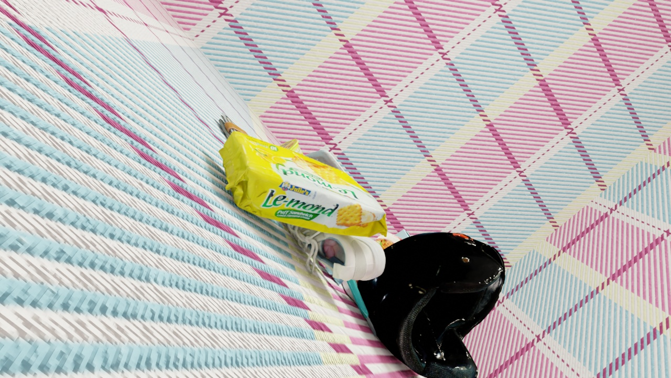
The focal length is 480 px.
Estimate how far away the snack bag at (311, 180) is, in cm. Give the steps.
Edge pixels: (223, 164), (385, 220)
Actual size ≈ 25.0 cm
Size in pixels = √((385 - 223)² + (220 - 164)²) = 171 px
Distance = focal length · actual size / size in pixels = 480 · 25.0 / 171 = 70.2 cm
